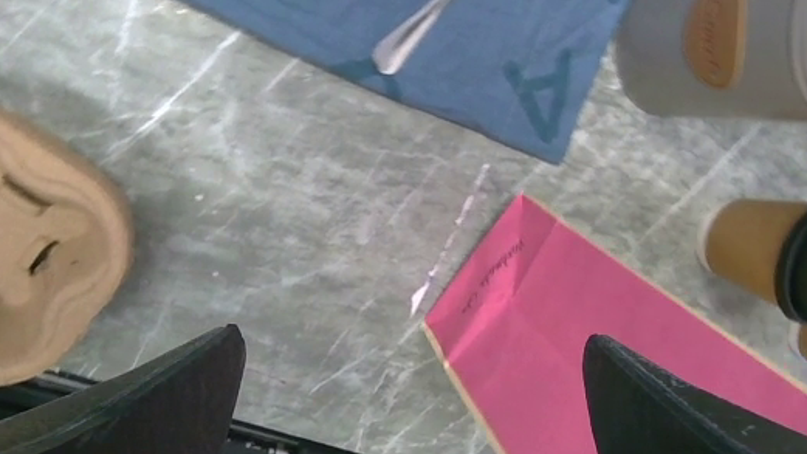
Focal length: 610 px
What lateral correction lines the TCP up with the tan pulp cup carrier at pixel (36, 223)?
left: 7.2 inches
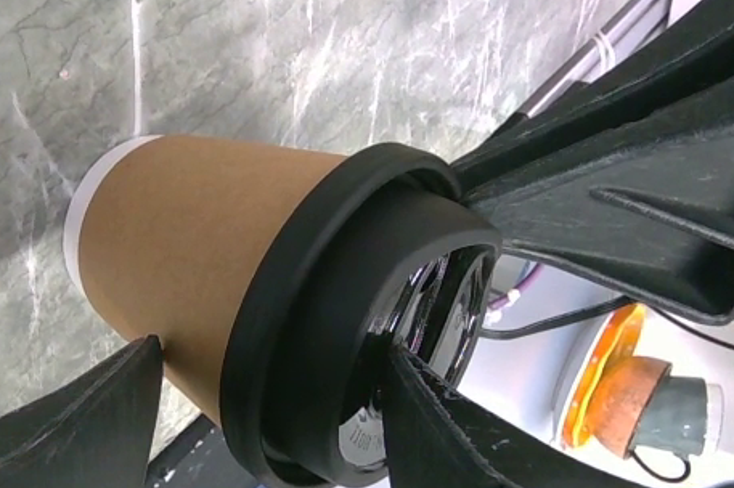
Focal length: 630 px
What lateral correction lines the TCP up with the tan cup?
left: 0.9 inches
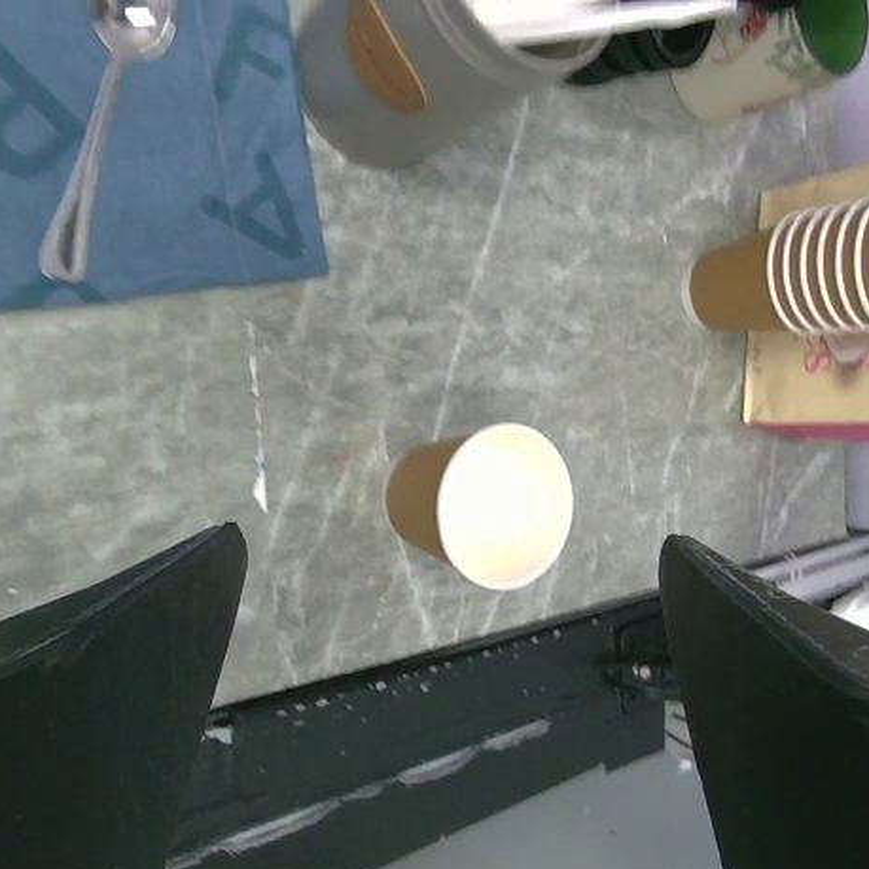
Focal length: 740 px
What lateral correction lines the TCP up with the tan cup at pixel (483, 500)?
right: 0.3 inches
